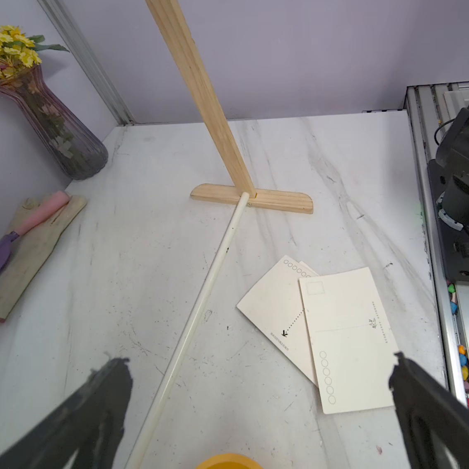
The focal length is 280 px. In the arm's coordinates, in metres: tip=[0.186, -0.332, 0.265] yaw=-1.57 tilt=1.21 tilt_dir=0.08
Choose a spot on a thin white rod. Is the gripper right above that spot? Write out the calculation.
Thin white rod: pixel (228, 236)
Spot straight below the gripper: (318, 445)
Offset right in the picture ≈ -0.102 m
Offset up in the picture ≈ 0.236 m
Picture right, in the arm's axes = (cos(yaw), sin(yaw)) = (cos(-1.57), sin(-1.57)) = (0.001, -1.000)
Picture up, in the arm's axes = (-sin(yaw), cos(yaw)) = (1.000, 0.001)
Move = offset right · picture right + offset up · picture up = -0.102 · (0.001, -1.000) + 0.236 · (1.000, 0.001) = (0.236, 0.102) m
Target = tip + move = (0.186, -0.332) + (0.236, 0.102) = (0.422, -0.230) m
Length of the move = √(0.236² + 0.102²) = 0.257 m
Lined up (within 0.02 m)? 0.257 ≥ 0.02, so no
